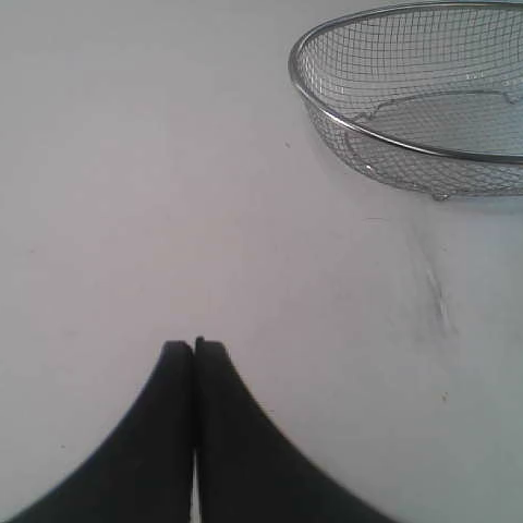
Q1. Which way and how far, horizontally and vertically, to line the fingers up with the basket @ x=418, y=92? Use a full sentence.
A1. To aim the arm at the basket, jog it 18.9 cm to the right and 2.8 cm up.

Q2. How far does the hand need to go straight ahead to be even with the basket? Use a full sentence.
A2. The approach-axis offset between the TCP and the basket is 35.6 cm.

